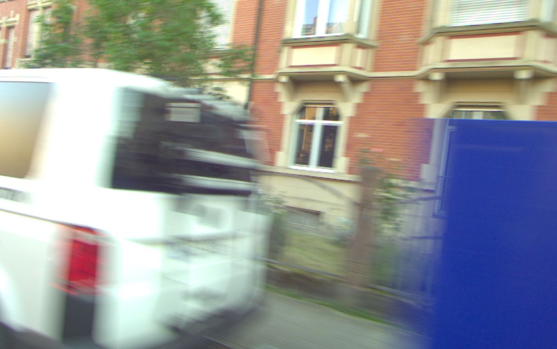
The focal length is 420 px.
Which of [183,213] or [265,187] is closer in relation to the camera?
[183,213]

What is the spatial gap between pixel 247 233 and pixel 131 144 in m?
1.07

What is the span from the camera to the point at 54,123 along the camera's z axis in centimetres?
223

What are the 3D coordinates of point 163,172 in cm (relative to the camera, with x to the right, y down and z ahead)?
(-65, -1, 237)

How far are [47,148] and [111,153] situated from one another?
35cm

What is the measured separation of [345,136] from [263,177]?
8.84 m

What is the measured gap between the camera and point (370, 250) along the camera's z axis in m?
5.04

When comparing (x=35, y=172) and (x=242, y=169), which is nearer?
(x=35, y=172)

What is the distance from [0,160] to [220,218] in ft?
4.27

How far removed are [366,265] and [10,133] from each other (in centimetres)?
387

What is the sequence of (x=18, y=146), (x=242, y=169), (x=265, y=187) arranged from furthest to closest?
(x=265, y=187), (x=242, y=169), (x=18, y=146)

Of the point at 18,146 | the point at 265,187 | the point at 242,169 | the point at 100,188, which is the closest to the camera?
the point at 100,188

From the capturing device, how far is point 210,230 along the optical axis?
2.67m

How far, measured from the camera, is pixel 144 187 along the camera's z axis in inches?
91.3

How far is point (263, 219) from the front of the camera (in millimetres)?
3362

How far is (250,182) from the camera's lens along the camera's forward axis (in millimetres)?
2916

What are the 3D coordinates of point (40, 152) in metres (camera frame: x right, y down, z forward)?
(-1.25, -0.11, 2.21)

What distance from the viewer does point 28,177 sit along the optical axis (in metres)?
2.28

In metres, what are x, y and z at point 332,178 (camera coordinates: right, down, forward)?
(1.52, 0.12, 11.82)

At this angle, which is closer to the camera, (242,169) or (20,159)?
(20,159)

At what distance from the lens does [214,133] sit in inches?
121

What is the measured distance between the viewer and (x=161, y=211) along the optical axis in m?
2.32

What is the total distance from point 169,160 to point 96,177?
0.41 m
